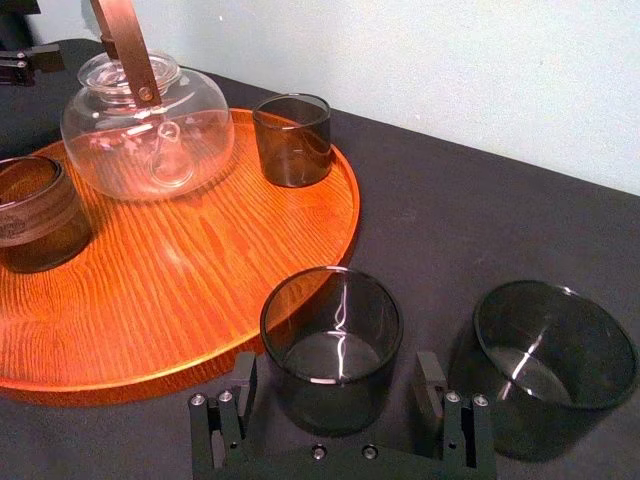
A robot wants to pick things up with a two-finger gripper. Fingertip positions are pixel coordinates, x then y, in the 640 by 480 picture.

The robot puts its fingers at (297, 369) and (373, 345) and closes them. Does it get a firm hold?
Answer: No

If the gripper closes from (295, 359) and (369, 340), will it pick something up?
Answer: No

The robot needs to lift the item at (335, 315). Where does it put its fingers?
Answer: [[245, 348], [419, 347]]

